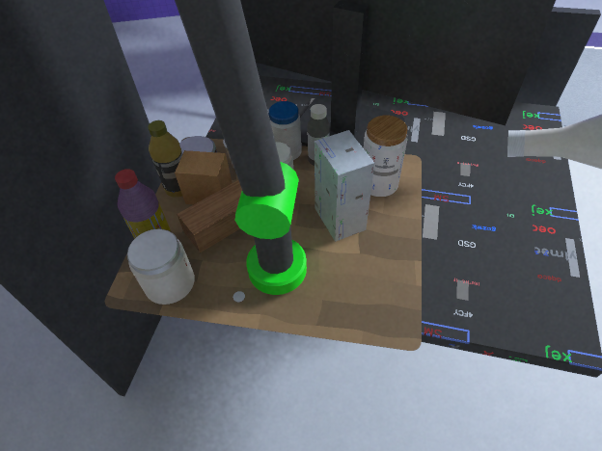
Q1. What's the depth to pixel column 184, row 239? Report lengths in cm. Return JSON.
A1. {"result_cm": 82.8}

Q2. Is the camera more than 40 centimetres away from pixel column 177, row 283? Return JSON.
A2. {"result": true}

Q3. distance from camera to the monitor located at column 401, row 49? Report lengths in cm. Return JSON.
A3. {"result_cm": 80.1}

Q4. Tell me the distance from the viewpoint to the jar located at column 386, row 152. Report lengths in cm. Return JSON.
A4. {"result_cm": 77.9}

